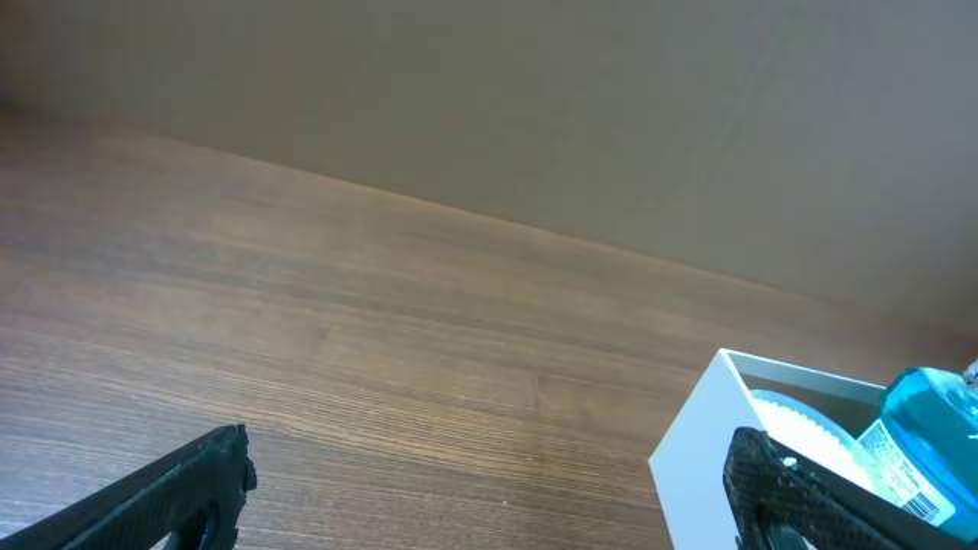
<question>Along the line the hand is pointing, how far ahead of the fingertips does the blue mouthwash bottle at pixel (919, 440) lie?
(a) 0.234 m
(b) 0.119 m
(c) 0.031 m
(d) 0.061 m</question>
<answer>b</answer>
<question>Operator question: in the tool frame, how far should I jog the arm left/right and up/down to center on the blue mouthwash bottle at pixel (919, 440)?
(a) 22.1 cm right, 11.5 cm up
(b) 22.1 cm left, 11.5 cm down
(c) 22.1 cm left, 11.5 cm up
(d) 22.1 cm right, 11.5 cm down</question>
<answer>d</answer>
